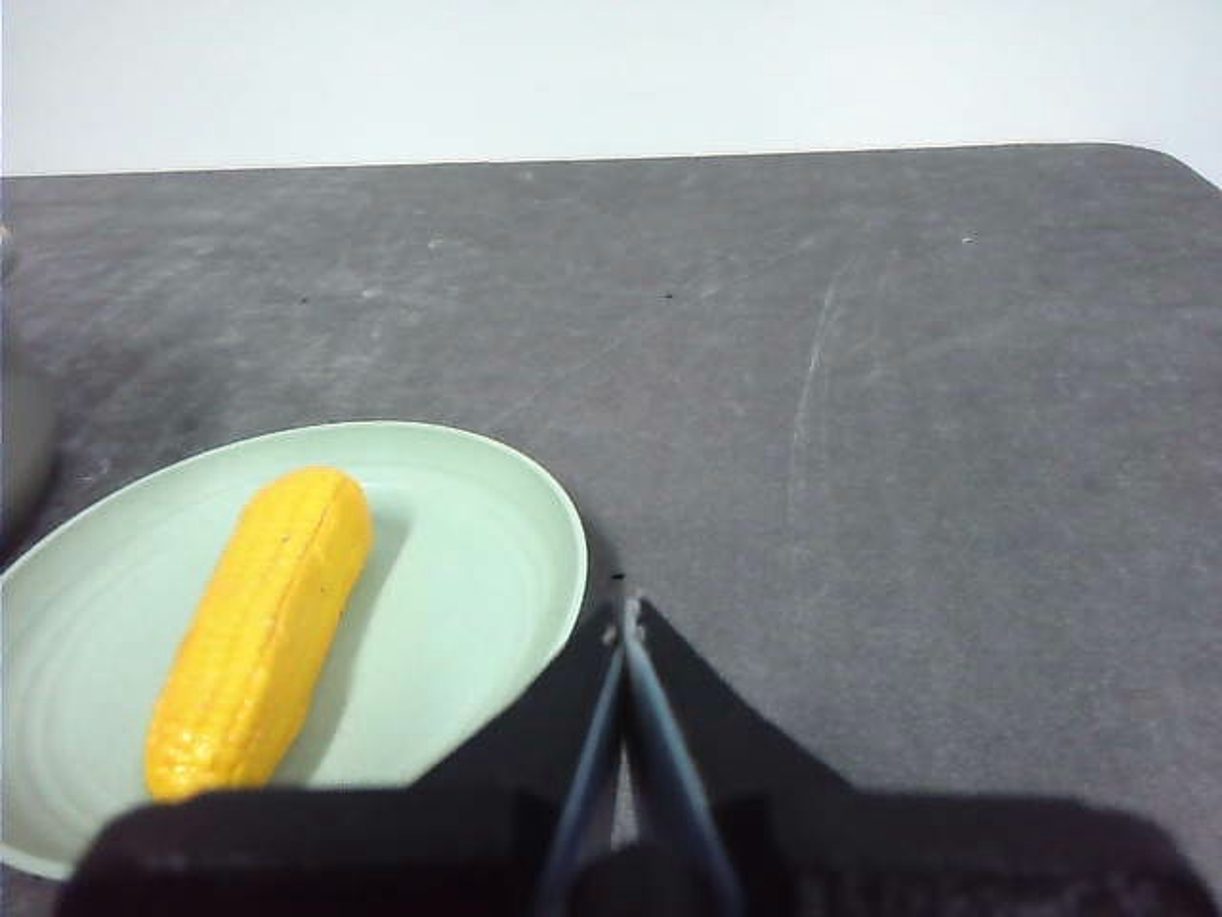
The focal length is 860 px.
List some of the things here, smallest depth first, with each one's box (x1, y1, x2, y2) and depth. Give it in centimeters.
- yellow corn cob: [145, 466, 372, 799]; 23.1 cm
- light green plate: [0, 422, 586, 877]; 31.0 cm

